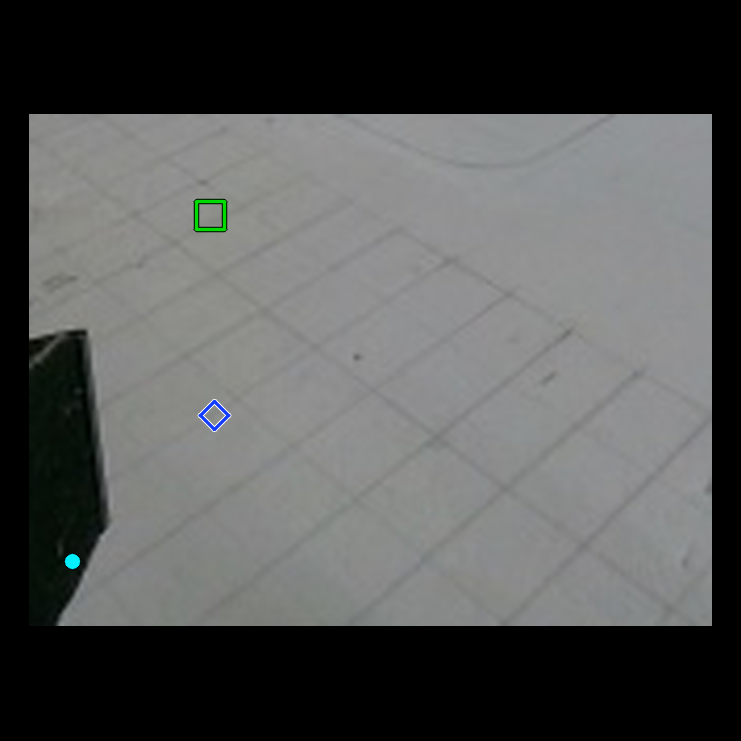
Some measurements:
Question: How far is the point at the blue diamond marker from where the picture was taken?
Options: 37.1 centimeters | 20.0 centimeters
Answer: 20.0 centimeters

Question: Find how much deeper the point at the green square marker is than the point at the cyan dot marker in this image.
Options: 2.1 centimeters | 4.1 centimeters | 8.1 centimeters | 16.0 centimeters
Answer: 16.0 centimeters

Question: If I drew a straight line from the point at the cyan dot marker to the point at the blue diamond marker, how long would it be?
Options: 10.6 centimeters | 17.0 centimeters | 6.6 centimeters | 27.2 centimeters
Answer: 10.6 centimeters

